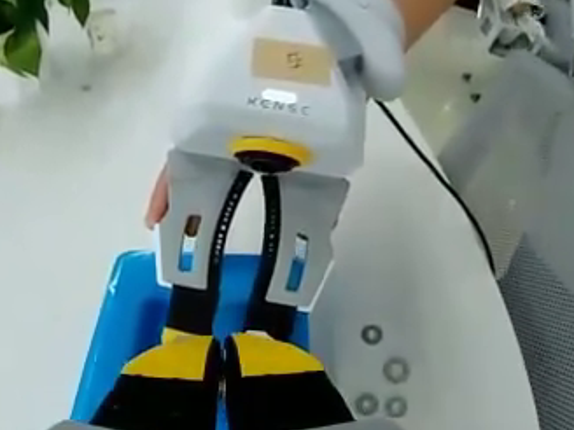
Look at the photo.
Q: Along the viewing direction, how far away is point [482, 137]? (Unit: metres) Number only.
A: 0.369
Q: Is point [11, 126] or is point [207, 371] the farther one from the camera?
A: point [11, 126]
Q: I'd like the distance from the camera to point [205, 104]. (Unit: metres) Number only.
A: 0.105
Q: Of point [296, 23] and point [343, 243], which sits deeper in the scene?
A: point [343, 243]
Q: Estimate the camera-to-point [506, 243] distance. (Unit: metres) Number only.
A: 0.330
